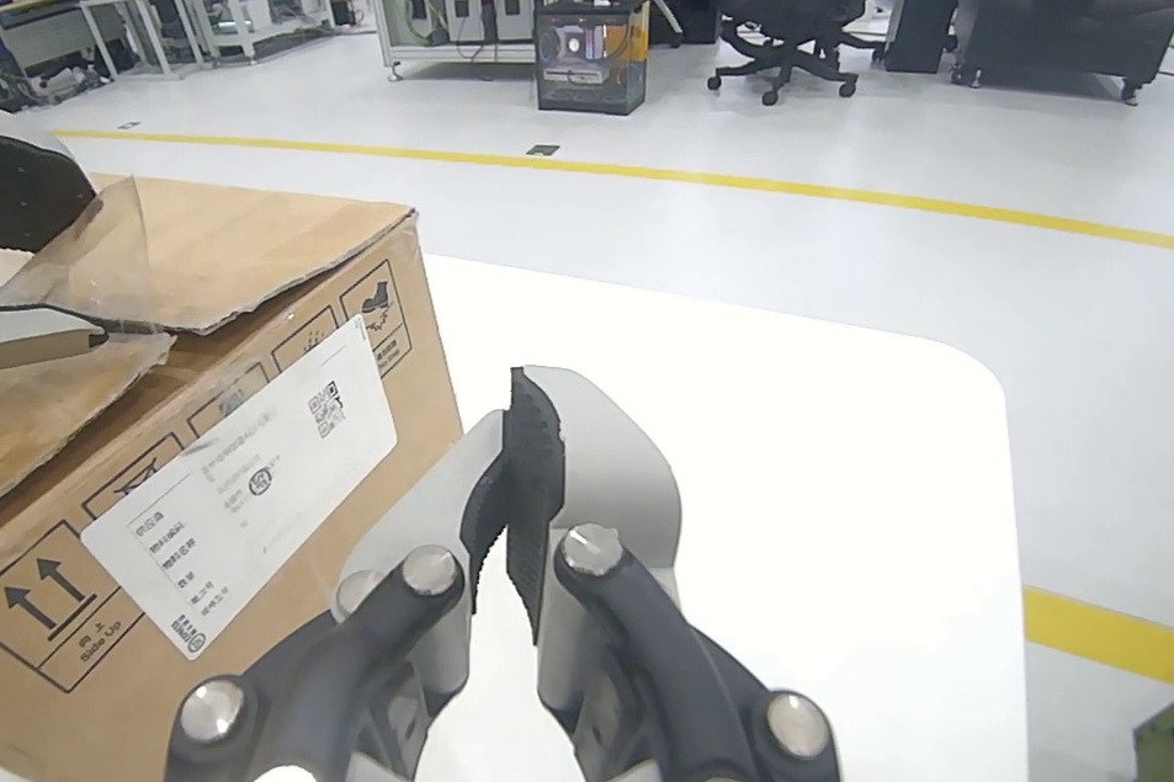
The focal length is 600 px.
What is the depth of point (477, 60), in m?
3.173
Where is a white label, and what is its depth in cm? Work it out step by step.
Position in the image: (202, 533)
Edges: (133, 599), (382, 388)
Apparent span = sqrt((382 - 133)^2 + (599 - 388)^2) = 326 px
Actual span ≈ 12.3 cm
Depth = focal length * actual span / apparent span = 600 * 12.3 / 326 = 22.6 cm
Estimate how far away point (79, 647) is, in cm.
17.6
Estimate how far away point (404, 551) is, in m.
0.092
